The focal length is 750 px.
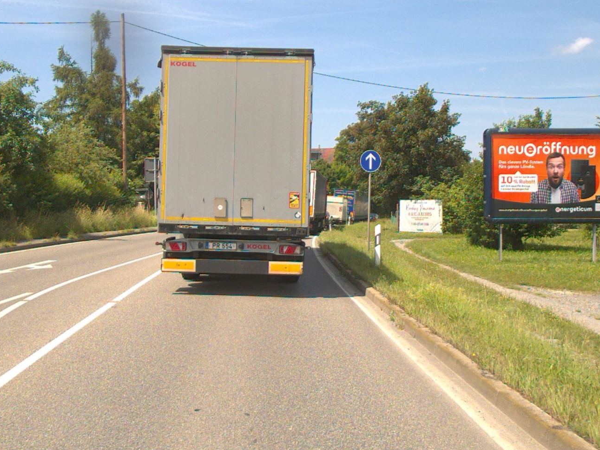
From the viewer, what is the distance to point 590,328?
11653 mm

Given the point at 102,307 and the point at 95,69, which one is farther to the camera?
the point at 95,69

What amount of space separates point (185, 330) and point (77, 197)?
2701 centimetres

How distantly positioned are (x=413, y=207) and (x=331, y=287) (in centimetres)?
2968

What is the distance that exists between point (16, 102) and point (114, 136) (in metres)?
21.3

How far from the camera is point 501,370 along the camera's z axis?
647cm

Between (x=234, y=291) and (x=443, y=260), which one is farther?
(x=443, y=260)

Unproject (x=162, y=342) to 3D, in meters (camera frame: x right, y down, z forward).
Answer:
(-1.51, 1.23, 8.22)

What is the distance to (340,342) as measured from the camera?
853cm

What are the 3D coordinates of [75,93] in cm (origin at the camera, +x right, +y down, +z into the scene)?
(-1524, -851, 4999)

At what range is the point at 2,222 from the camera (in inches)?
976

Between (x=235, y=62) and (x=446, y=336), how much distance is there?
6.18 meters

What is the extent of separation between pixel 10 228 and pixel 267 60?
1761 centimetres

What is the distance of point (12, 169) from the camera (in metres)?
26.7

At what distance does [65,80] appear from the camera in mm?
51278

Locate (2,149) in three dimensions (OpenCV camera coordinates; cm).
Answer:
(-1049, -251, 2584)

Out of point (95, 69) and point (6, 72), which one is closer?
point (6, 72)

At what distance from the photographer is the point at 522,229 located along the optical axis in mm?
29093

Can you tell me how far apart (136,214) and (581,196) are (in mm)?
24758

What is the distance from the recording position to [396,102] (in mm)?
49065

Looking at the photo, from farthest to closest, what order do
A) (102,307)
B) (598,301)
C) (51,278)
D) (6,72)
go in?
(6,72)
(598,301)
(51,278)
(102,307)

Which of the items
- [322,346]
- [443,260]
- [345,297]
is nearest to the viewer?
[322,346]

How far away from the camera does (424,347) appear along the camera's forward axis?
332 inches
